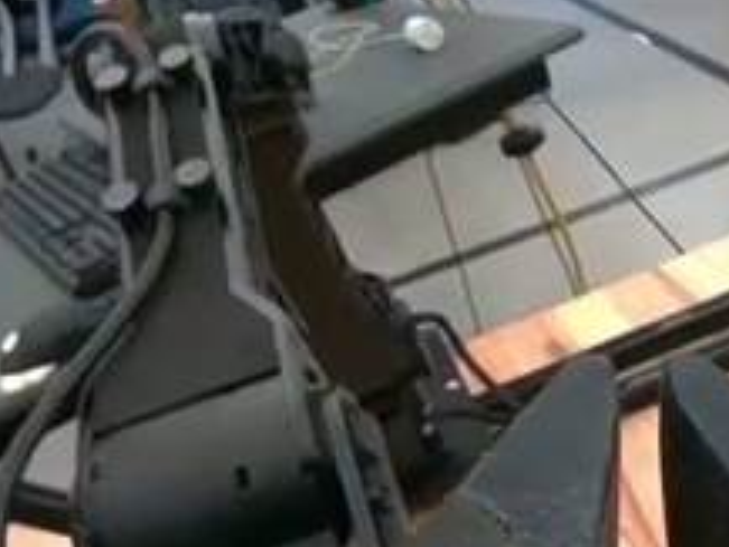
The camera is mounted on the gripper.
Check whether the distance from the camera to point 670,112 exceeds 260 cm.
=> yes
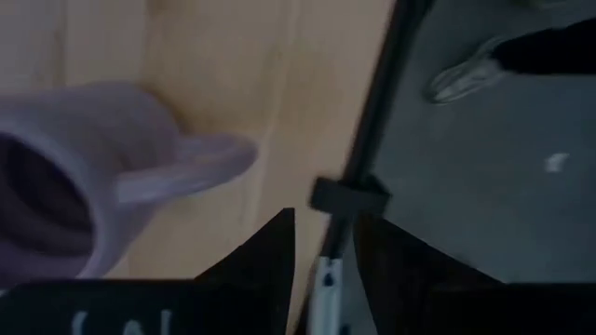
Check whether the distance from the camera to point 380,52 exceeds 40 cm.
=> no
